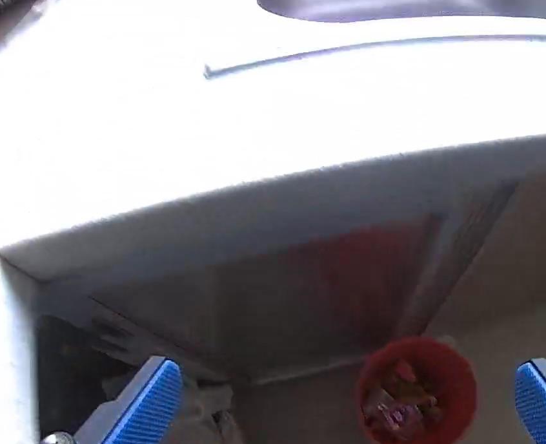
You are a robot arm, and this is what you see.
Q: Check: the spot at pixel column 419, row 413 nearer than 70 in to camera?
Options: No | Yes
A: Yes
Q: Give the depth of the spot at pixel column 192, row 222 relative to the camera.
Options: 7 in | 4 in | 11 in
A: 7 in
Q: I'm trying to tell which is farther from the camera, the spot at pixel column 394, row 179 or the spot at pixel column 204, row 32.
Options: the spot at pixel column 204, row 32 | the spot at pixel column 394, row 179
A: the spot at pixel column 204, row 32
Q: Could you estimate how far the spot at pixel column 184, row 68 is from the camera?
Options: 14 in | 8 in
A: 8 in
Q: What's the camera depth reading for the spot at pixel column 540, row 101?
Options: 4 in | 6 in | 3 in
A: 6 in
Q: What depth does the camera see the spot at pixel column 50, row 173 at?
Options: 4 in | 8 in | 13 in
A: 8 in
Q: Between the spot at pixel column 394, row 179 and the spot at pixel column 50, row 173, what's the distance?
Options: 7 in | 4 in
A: 7 in
